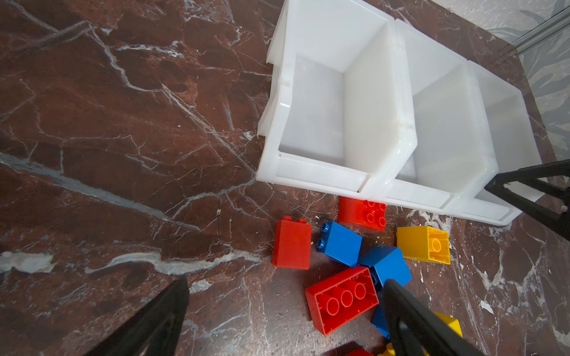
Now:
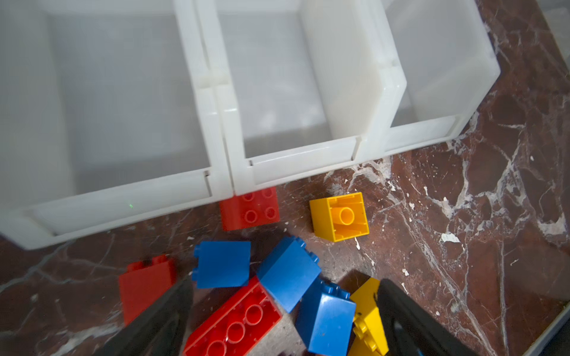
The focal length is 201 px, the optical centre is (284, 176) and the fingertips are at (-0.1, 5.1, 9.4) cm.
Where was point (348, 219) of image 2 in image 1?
[437, 248]
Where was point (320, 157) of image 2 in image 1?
[423, 197]
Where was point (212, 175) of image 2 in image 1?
[372, 179]
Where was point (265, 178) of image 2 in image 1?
[392, 196]
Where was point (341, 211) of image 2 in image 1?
[433, 240]
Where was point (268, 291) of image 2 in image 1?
[377, 276]
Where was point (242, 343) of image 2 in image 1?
[349, 309]
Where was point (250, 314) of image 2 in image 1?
[357, 290]
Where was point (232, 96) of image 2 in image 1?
[415, 137]
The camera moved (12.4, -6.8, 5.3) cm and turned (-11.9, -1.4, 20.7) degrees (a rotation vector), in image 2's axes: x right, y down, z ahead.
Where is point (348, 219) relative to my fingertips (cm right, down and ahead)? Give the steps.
Match in image 1: (437, 248)
Lens distortion: small
With the camera's turn undone = (437, 248) rotated by (11.9, 1.4, -20.7) degrees = (449, 147)
Parallax in x = 449 − 348 = 101 px
Pixels from centre = 449 − 284 = 165 px
Depth = (focal length × move right − pixels from centre × move ahead) ÷ parallax = (201 × 12.4 − 165 × 5.3) ÷ 101 = (2492.4 − 874.5) ÷ 101 = 1617.9 ÷ 101 = 16.0 cm
Right of the camera ≈ 5.1 cm
Down from the camera ≈ 3.2 cm
Offset = (right, down, depth) − fingertips = (5.1, 3.2, 16.0) − (-0.1, 5.1, 9.4) = (5.2, -1.9, 6.6) cm
If I closed now, would that point be between the fingertips? no
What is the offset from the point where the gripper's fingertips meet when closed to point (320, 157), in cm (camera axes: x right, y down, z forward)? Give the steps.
Match in image 1: (423, 197)
Lens distortion: small
With the camera's turn undone = (423, 197) rotated by (11.9, 1.4, -20.7) degrees = (425, 102)
Parallax in x = 425 − 320 = 105 px
Pixels from centre = 425 − 284 = 141 px
Depth = (focal length × move right − pixels from centre × move ahead) ÷ parallax = (201 × 12.4 − 141 × 5.3) ÷ 105 = (2492.4 − 747.3) ÷ 105 = 1745.1 ÷ 105 = 16.6 cm
Right of the camera ≈ 3.0 cm
Down from the camera ≈ -1.4 cm
Offset = (right, down, depth) − fingertips = (3.0, -1.4, 16.6) − (-0.1, 5.1, 9.4) = (3.1, -6.5, 7.2) cm
If I closed now, would that point be between the fingertips? no
